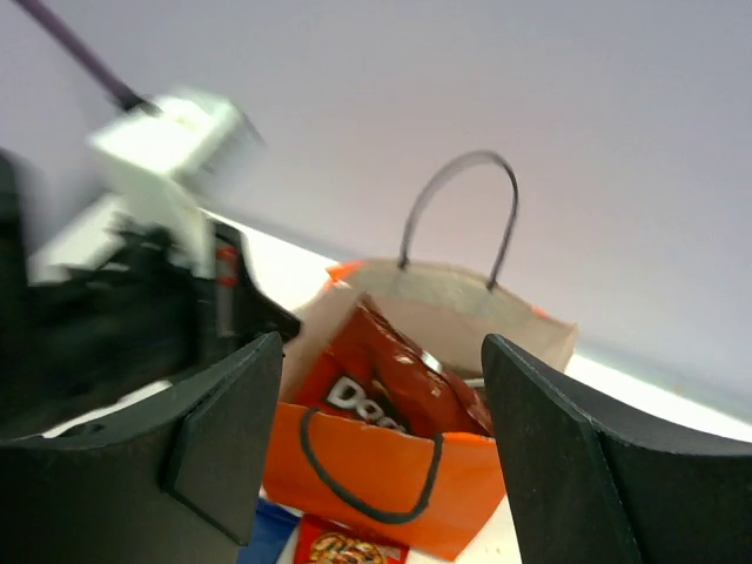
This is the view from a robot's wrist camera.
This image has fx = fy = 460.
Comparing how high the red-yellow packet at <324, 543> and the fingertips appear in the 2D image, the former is lower.
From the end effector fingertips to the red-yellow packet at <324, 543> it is 38.7 cm.
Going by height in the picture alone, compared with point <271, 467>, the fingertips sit higher.
